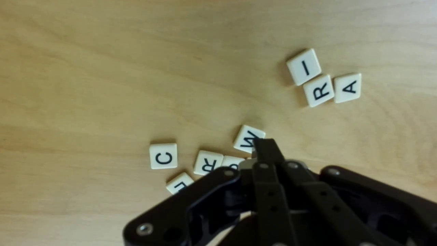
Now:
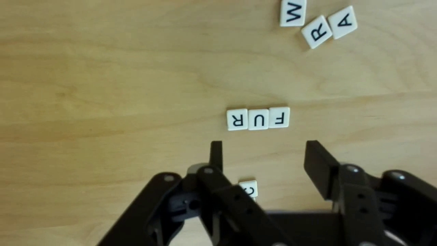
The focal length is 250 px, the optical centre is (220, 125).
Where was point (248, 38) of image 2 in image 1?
[246, 77]
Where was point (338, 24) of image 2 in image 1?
[343, 89]
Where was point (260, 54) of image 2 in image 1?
[254, 98]
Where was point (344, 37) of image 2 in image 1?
[344, 103]
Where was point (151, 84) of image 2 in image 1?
[110, 100]
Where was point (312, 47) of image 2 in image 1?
[311, 105]
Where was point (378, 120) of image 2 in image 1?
hidden
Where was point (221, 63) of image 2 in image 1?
[207, 96]
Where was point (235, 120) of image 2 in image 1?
[206, 165]
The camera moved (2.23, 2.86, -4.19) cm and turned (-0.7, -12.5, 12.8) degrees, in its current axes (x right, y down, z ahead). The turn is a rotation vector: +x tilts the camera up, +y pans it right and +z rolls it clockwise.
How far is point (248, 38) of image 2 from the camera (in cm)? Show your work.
In image 1: (246, 77)
Lens distortion: small
With the camera's turn undone = (246, 77) rotated by (0.7, 12.5, -12.8) degrees = (291, 61)
Parallax in x = 291 - 248 = 43 px
Pixels from centre = 291 - 220 = 71 px
Depth = (focal length * move right - pixels from centre * move ahead) / parallax = (250 * 2.23 - 71 * (-4.19)) / 43 = (557.5 - (-297.49)) / 43 = 854.99 / 43 = 19.9 cm
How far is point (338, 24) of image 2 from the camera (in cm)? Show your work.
In image 1: (343, 89)
Lens distortion: small
With the camera's turn undone = (343, 89) rotated by (0.7, 12.5, -12.8) degrees = (406, 44)
Parallax in x = 406 - 338 = 68 px
Pixels from centre = 406 - 220 = 186 px
Depth = (focal length * move right - pixels from centre * move ahead) / parallax = (250 * 2.23 - 186 * (-4.19)) / 68 = (557.5 - (-779.34)) / 68 = 1336.84 / 68 = 19.7 cm
